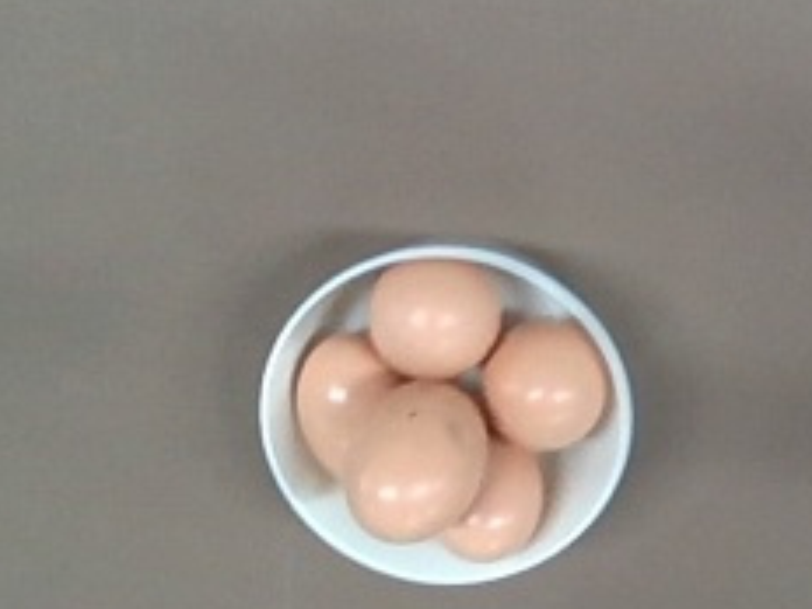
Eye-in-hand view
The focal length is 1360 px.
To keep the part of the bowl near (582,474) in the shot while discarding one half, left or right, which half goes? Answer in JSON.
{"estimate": "left"}
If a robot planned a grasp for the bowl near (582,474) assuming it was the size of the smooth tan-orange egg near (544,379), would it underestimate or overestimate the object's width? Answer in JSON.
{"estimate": "underestimate"}
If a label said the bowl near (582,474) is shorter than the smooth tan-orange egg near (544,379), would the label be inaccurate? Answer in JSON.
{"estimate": "yes"}
